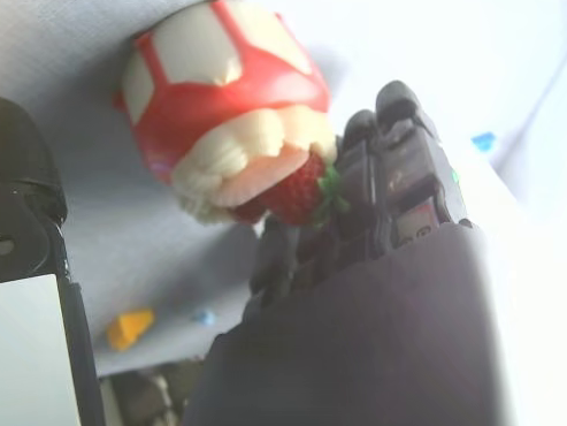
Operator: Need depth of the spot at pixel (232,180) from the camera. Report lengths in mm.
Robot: 108 mm.
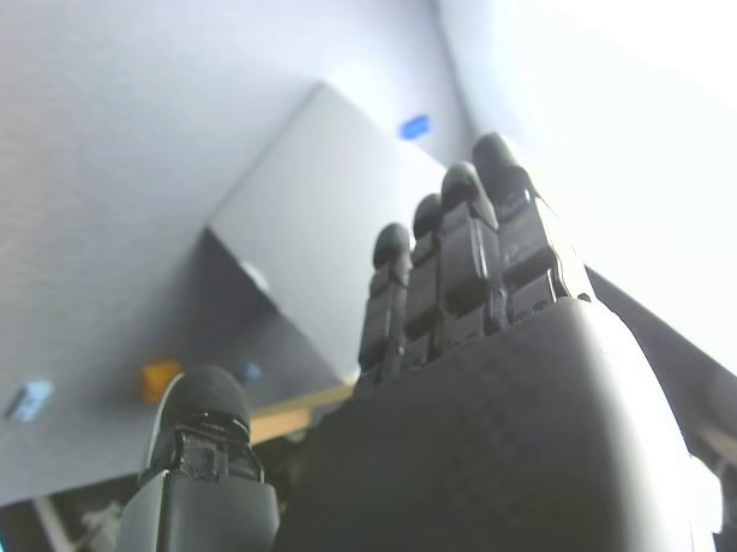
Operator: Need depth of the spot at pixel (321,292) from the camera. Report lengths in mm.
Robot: 260 mm.
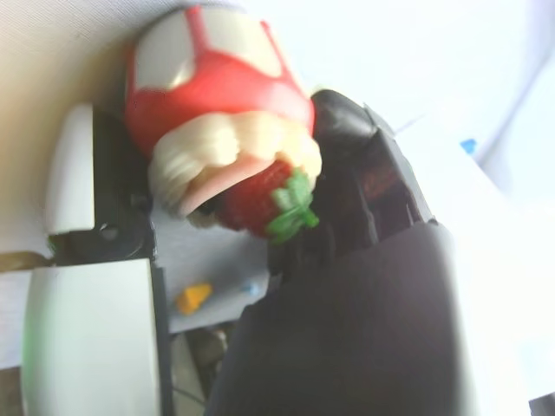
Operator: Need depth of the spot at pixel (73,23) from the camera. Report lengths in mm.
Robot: 80 mm.
